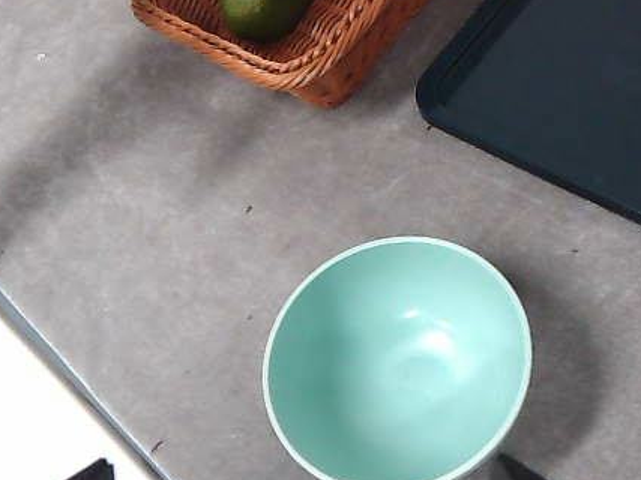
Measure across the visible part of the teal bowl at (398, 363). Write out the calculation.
Real size ≈ 11.8 cm
Edges: (261, 366), (530, 366)
Size in pixels = 530 - 261 = 269 px
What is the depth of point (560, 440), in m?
0.31
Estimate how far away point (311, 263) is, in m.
0.40
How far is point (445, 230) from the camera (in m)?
0.38
